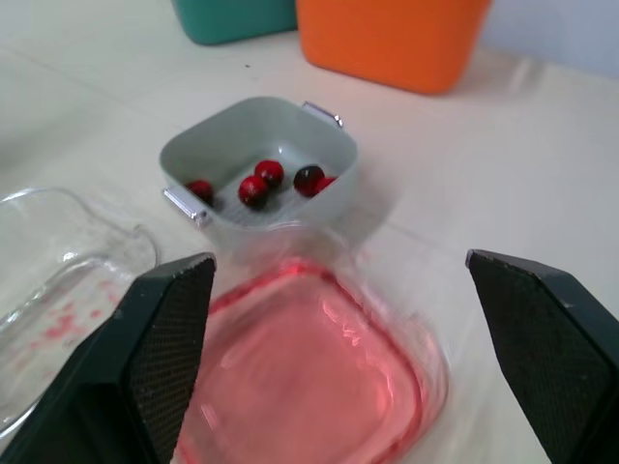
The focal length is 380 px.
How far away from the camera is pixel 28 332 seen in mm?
289

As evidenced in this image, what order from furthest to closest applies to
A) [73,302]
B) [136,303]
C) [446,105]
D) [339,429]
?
[446,105] > [73,302] > [339,429] > [136,303]

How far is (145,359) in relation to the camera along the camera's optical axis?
6.0cm

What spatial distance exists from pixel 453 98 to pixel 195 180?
1.102 ft

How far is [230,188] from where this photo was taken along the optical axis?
1.242 ft

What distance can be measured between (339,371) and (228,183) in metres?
0.22

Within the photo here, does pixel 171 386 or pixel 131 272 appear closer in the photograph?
pixel 171 386

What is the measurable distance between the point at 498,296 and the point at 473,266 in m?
0.01

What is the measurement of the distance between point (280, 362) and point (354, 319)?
5.9 centimetres

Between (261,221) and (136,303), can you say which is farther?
(261,221)

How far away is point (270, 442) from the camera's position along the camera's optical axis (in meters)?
0.23

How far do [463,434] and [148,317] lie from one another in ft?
0.80

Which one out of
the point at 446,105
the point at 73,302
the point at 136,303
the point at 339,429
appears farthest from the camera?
the point at 446,105

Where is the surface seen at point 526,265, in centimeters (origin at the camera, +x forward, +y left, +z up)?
(8.1, -4.6, -0.7)

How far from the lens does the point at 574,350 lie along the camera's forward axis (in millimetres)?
62

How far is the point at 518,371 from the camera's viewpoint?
0.08m

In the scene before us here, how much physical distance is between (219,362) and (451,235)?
0.734 ft

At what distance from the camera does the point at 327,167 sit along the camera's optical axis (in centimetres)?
38.8

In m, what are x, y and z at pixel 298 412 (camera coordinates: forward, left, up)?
(0.237, 0.008, -0.113)

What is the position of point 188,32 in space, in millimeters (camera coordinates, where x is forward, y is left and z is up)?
(552, 182, 294)

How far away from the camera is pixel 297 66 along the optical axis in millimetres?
535

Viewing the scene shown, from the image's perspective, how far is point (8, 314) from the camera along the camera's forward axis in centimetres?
29.9
